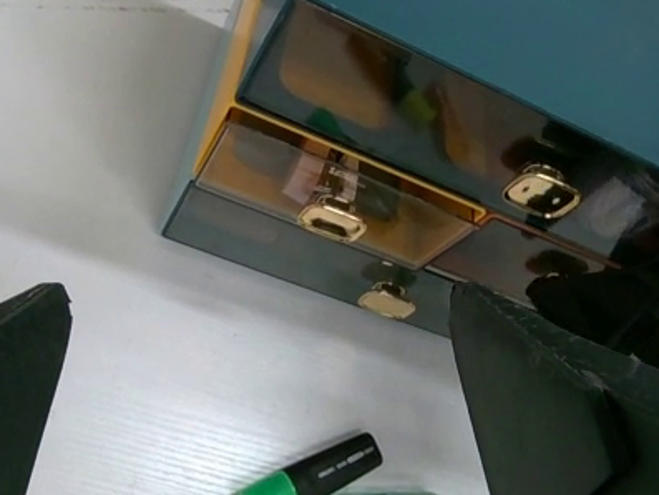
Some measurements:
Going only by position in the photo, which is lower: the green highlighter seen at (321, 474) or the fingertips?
The green highlighter seen at (321, 474)

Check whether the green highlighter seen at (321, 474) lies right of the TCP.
Yes

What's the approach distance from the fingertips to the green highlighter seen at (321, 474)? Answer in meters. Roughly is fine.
~0.05 meters

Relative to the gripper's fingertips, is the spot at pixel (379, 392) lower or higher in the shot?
Lower

